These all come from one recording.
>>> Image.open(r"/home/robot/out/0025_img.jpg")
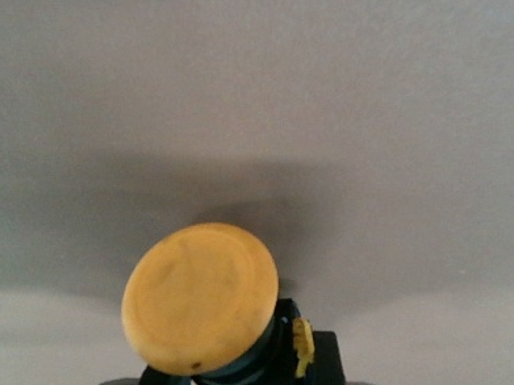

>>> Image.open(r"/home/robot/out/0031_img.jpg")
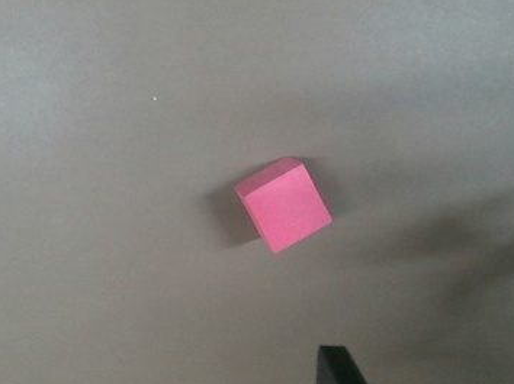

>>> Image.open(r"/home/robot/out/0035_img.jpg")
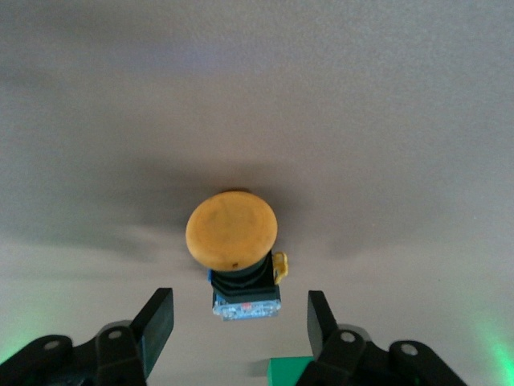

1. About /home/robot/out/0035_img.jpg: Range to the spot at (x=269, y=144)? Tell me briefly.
I'd say 12.4 centimeters.
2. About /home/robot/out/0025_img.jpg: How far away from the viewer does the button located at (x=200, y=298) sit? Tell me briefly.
Roughly 11.4 centimeters from the viewpoint.
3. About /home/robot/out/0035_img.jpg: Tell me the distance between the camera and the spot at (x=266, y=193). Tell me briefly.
14.3 centimeters, roughly.
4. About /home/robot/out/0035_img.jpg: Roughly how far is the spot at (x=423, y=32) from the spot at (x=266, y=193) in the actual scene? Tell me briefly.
Just about 8.4 centimeters.
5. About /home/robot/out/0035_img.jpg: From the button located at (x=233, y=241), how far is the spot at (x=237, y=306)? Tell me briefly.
I'd say 5.2 centimeters.
